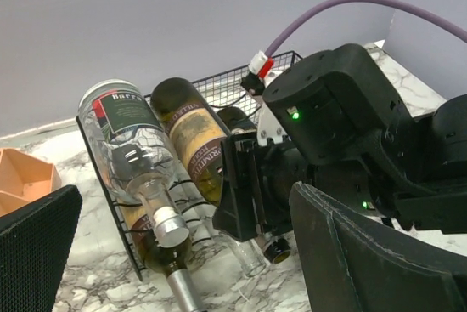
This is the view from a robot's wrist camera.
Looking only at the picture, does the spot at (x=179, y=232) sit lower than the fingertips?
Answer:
Yes.
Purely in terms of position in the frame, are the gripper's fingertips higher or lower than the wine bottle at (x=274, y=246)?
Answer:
In the frame, the gripper's fingertips appear higher than the wine bottle at (x=274, y=246).
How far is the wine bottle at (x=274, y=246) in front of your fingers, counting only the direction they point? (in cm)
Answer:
Approx. 7.6 centimeters.
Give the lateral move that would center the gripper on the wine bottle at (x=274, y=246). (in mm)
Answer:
Best guess: 80 millimeters right.
